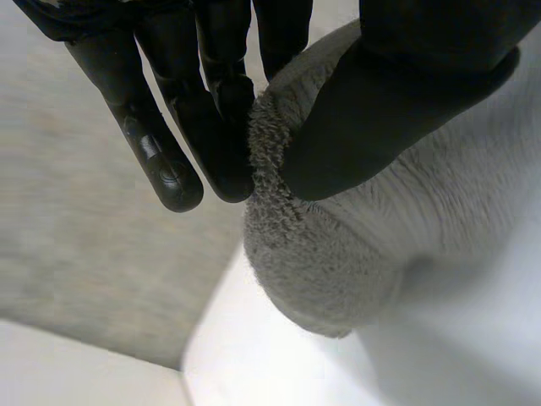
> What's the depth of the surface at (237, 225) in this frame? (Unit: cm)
Close to 70.7cm.
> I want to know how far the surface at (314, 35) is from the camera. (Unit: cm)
Estimated at 73.9cm.
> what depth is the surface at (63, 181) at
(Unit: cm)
Maybe 56.2cm.
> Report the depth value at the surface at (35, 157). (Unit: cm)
I'd say 54.1cm.
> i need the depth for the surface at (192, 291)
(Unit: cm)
It's roughly 68.0cm from the lens.
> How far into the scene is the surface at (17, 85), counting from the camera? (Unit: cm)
It's 52.1cm away.
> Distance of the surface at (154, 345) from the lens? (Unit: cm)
Somewhere near 65.8cm.
